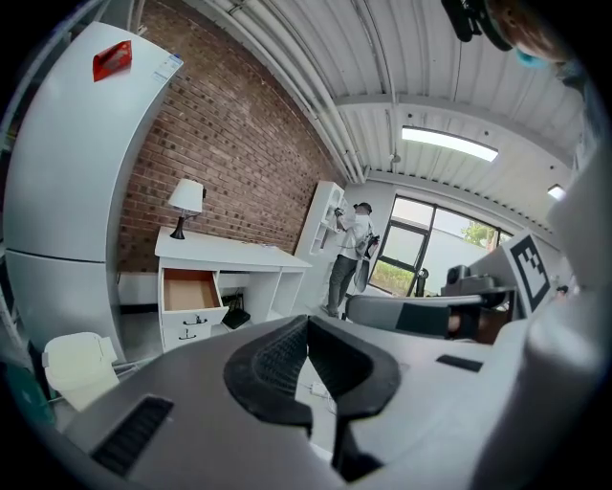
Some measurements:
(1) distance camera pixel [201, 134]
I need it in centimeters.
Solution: Depth: 82.7cm.
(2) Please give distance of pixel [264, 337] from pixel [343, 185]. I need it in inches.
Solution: Roughly 144.0in in a straight line.
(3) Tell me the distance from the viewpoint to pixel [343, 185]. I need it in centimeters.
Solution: About 329.1cm from the camera.
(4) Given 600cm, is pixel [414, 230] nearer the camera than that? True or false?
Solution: True
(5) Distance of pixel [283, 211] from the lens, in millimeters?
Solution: Close to 1921mm.
